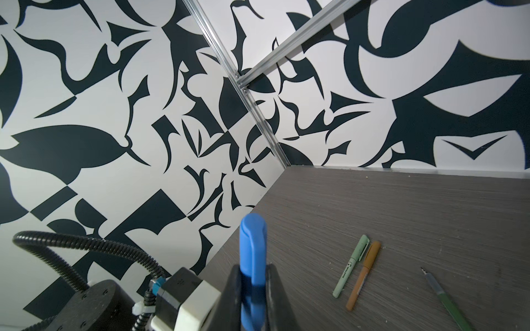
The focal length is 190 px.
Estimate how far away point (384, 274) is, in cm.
34.2
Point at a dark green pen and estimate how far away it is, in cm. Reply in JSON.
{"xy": [450, 306], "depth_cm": 26.4}
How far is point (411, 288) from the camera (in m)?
0.307
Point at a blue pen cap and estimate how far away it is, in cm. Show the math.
Position in the image: (252, 228)
Edges: (241, 272), (265, 272)
Size in the image = 265 - 241 = 24 px
Physical size ≈ 1.1 cm
Depth = focal length * physical size / size in the image = 190 * 1.1 / 24 = 8.7 cm
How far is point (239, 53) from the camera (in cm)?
67.8
